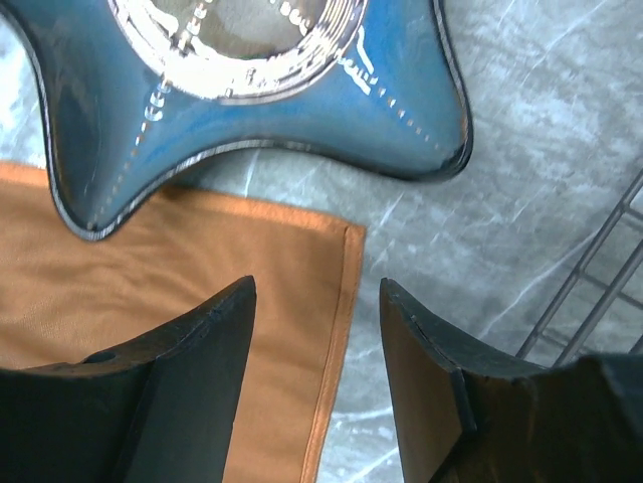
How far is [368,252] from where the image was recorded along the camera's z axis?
184 mm

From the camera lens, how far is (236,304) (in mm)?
122

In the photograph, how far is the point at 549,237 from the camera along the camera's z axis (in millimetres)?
180

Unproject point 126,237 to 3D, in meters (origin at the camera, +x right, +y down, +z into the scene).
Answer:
(-0.096, -0.001, 0.185)

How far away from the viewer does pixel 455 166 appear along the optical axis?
137 millimetres

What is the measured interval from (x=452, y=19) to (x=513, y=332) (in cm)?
14.4

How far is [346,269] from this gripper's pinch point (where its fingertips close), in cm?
3.9

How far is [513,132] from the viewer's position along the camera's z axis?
17.0 centimetres

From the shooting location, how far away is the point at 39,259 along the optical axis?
189 millimetres

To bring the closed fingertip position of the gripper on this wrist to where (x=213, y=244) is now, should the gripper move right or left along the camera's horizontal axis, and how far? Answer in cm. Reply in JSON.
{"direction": "left", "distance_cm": 4.9}

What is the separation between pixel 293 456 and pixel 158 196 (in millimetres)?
151

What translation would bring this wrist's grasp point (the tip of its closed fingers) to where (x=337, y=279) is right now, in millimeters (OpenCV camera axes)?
(9, 0, 38)

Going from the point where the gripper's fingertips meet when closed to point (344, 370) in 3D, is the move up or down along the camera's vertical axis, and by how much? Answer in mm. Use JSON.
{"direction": "down", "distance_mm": 47}

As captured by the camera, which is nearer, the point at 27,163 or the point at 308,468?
the point at 27,163

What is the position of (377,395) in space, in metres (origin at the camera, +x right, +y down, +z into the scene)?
(0.025, 0.080, 0.201)

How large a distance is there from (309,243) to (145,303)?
87 mm

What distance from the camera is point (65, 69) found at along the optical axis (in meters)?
0.142

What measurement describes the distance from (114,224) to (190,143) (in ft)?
0.133

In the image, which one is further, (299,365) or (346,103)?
(299,365)

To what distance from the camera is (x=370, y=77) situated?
0.148m

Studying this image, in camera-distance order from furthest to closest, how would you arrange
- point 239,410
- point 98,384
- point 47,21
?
point 239,410 > point 47,21 > point 98,384

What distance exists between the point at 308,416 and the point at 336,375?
1.09 inches

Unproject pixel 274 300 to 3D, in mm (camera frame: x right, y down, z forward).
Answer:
(-26, 29, 191)

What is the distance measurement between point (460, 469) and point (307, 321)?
0.132 meters

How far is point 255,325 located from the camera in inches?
7.64

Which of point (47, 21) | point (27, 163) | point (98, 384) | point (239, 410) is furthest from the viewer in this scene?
point (239, 410)

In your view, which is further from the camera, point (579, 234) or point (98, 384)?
point (579, 234)
